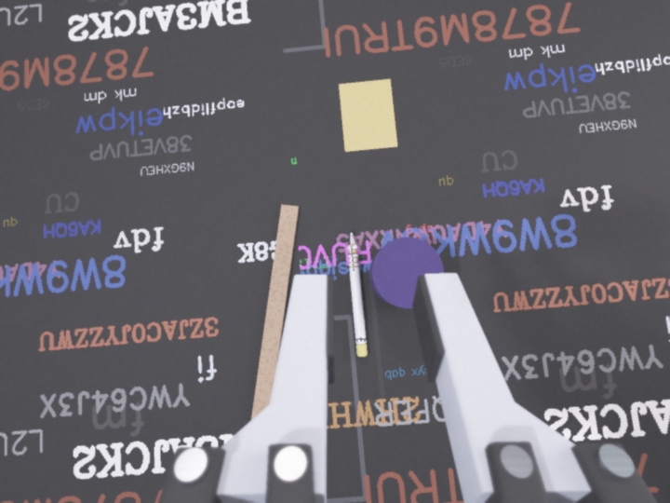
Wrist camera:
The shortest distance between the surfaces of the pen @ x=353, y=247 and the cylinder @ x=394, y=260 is 7 mm.
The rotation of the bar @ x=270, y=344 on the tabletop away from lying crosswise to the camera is 83 degrees.
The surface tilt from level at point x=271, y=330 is 0 degrees.
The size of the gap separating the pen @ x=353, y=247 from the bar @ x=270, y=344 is 40 mm.
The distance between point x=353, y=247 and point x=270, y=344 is 93 mm.
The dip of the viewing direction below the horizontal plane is 84 degrees.
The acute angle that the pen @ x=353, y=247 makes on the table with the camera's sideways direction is 85 degrees.
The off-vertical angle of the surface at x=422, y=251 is 90 degrees.
